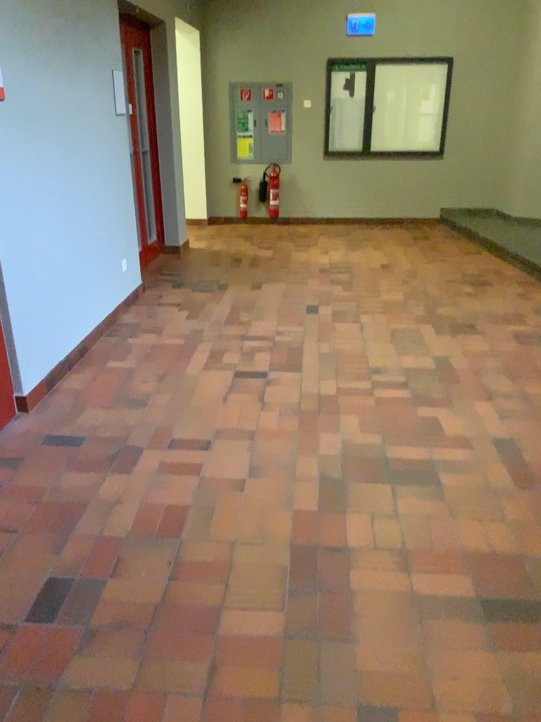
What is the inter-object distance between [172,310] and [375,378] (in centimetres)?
188

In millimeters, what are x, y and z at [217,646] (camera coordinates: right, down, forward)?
(-154, 857, 1753)

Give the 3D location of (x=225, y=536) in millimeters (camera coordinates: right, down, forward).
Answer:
(-162, 673, 2203)

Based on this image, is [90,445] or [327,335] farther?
[327,335]

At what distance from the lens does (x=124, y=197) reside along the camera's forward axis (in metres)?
4.60

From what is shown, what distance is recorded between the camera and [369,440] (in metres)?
2.85

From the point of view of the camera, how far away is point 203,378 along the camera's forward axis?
3.51 m

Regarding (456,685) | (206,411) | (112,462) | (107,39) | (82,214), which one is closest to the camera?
(456,685)

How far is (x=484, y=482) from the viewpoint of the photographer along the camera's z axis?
253 centimetres

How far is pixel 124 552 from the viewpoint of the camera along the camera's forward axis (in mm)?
2119

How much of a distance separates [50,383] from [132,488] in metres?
1.22

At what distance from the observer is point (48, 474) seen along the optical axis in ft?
8.50

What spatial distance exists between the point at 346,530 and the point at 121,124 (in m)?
3.52

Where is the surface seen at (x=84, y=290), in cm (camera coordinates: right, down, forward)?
(-119, -40, 386)

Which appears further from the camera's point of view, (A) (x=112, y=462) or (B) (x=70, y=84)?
(B) (x=70, y=84)

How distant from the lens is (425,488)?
97.6 inches

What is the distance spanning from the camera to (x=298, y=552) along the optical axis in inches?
83.3

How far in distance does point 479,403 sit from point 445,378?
34 centimetres

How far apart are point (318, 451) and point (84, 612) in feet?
4.10

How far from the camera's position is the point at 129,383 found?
3436 mm

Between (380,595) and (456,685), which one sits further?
(380,595)

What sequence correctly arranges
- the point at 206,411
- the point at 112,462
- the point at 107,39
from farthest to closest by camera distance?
1. the point at 107,39
2. the point at 206,411
3. the point at 112,462

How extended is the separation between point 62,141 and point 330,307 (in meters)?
2.29
